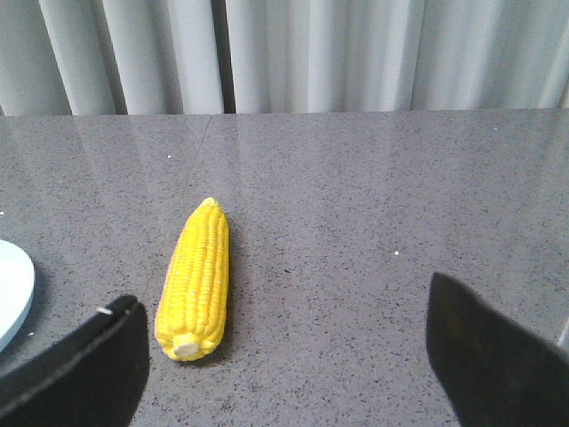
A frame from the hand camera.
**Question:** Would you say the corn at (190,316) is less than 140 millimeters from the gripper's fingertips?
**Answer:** no

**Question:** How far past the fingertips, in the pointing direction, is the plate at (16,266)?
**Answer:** 24.6 centimeters more.

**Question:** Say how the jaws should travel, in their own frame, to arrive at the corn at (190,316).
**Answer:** Measured from the fingertips in the gripper frame, the corn at (190,316) lies 6.7 centimeters left, 10.7 centimeters down and 15.6 centimeters forward.

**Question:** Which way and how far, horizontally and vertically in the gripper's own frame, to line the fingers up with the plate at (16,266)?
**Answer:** In gripper coordinates, pointing the fingers straight at the plate at (16,266) calls for a shift of 23.9 centimeters left and 11.8 centimeters down.

